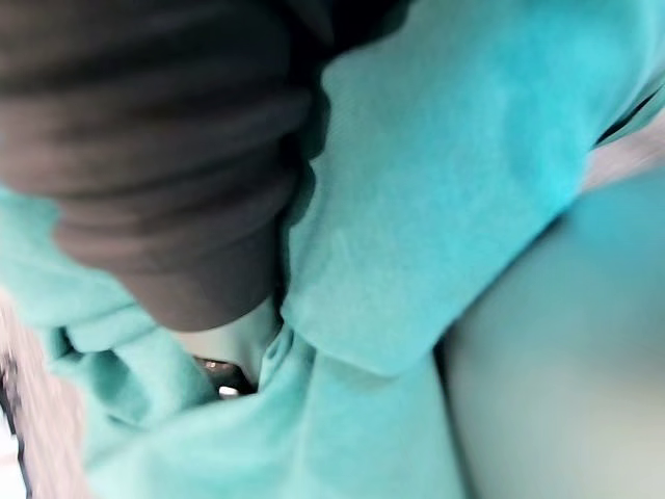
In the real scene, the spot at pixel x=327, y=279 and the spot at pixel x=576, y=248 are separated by 8 cm, point to point.
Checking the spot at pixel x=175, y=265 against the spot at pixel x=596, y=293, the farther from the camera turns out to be the spot at pixel x=596, y=293.
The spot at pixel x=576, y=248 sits 9 cm from the camera.
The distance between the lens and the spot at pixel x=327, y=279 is 7 cm.
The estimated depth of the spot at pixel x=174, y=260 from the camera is 6 cm.
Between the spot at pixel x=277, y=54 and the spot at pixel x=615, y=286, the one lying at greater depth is the spot at pixel x=615, y=286.
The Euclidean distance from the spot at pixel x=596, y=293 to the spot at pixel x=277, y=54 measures 10 cm.
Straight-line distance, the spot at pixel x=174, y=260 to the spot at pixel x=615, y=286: 11 cm.
